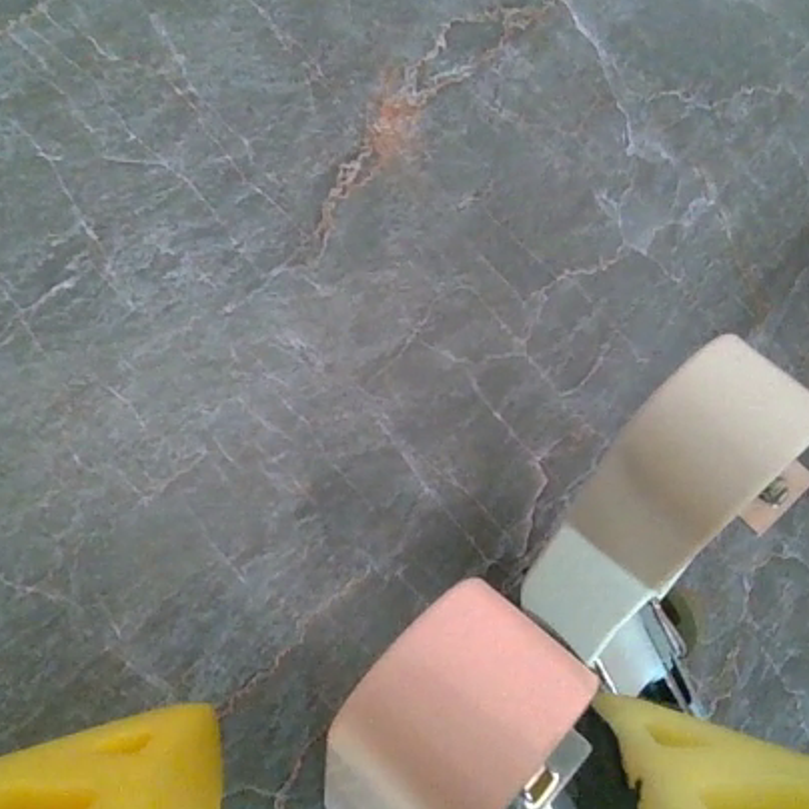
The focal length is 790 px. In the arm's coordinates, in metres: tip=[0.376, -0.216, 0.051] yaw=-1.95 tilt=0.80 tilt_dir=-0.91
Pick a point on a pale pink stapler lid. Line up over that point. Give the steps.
Pale pink stapler lid: pixel (465, 705)
Going straight down, the gripper lands at: (291, 707)
Offset right in the picture ≈ -0.008 m, after correcting for the viewing angle (in raw pixels, the point is right of the landing spot)
Offset up in the picture ≈ 0.007 m
Picture right, in the arm's axes = (cos(yaw), sin(yaw)) = (cos(-1.95), sin(-1.95)) = (-0.370, -0.929)
Picture up, in the arm's axes = (-sin(yaw), cos(yaw)) = (0.929, -0.370)
Move = offset right × picture right + offset up × picture up = -0.008 × (-0.370, -0.929) + 0.007 × (0.929, -0.370) = (0.009, 0.005) m
New position = tip + move = (0.376, -0.216) + (0.009, 0.005) = (0.385, -0.211) m
Length of the move = √(0.009² + 0.005²) = 0.010 m
Already lined up (within 0.02 m)? 0.010 < 0.02, so yes
